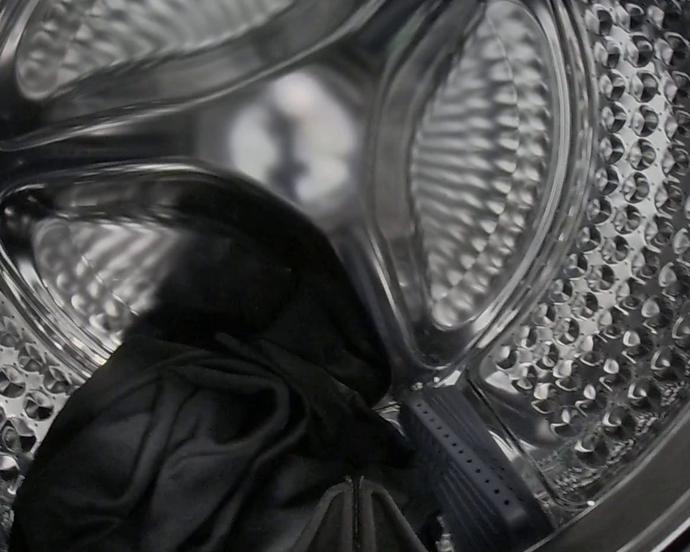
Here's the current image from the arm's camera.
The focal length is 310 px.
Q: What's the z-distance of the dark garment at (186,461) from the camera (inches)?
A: 4.4 in
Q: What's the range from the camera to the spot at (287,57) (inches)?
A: 6.0 in
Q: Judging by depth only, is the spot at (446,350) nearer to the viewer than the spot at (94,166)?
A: no
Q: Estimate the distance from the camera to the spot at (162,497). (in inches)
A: 4.0 in
